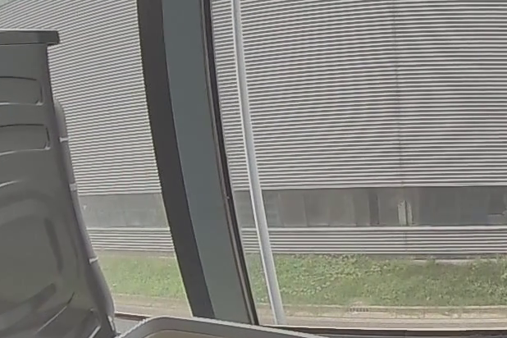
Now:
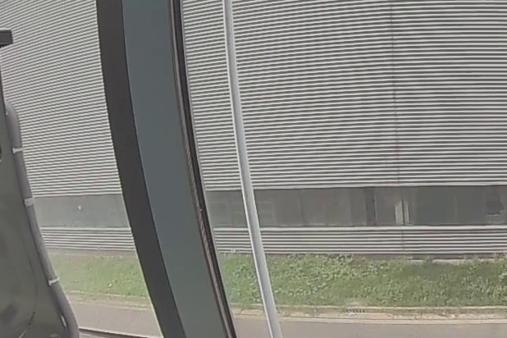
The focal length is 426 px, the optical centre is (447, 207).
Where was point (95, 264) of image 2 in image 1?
[124, 249]
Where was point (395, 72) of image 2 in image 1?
[407, 73]
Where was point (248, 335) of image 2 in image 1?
[269, 314]
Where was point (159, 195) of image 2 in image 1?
[193, 182]
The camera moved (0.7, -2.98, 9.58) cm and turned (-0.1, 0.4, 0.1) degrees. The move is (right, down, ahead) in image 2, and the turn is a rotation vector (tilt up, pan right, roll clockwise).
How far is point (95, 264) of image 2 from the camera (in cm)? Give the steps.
In image 1: (124, 249)
Lens distortion: too large to triangulate
Depth by eye ≈ 90.1 cm
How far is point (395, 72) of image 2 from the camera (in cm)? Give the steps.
In image 1: (407, 73)
Lens distortion: small
With the camera's turn undone = (407, 73) rotated by (0.1, -0.4, -0.1) degrees = (404, 72)
Shift in x = 404 - 395 = 9 px, too small to triangulate
Depth by eye ≈ 75.6 cm
